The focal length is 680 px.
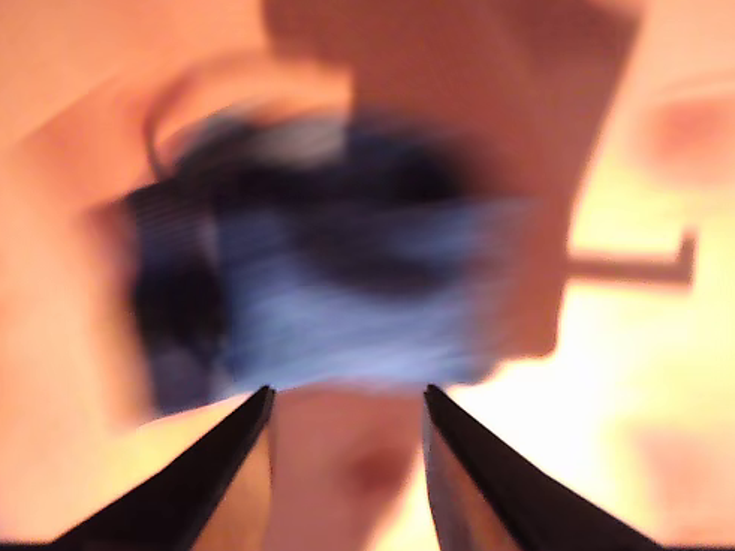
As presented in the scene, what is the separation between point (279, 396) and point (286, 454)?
0.022 m

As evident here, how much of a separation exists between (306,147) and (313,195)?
20 millimetres

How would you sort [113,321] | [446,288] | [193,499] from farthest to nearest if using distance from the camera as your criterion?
[113,321], [446,288], [193,499]

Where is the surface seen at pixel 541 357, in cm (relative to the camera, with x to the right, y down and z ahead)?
(6.0, 2.8, 23.8)

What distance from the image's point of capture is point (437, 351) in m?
0.218

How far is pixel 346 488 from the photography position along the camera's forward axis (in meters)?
0.252

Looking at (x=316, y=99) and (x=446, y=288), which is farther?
(x=316, y=99)

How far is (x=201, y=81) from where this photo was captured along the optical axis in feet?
0.816

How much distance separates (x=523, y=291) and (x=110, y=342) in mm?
157

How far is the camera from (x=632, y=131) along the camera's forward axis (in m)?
0.228

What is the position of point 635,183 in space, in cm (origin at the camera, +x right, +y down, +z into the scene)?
(8.8, -3.1, 23.0)

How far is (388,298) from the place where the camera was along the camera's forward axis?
0.687 feet

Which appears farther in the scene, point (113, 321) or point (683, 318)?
point (113, 321)

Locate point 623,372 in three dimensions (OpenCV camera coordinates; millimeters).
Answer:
(86, 32, 235)

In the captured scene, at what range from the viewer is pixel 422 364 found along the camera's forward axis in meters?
0.220

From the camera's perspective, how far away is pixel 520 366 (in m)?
0.240

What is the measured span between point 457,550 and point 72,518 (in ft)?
0.705

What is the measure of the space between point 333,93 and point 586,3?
89mm

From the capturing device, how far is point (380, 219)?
8.33 inches

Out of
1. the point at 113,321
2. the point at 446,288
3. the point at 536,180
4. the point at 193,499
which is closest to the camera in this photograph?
the point at 193,499

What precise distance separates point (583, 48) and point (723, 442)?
0.138 m

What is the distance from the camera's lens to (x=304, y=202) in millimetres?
216
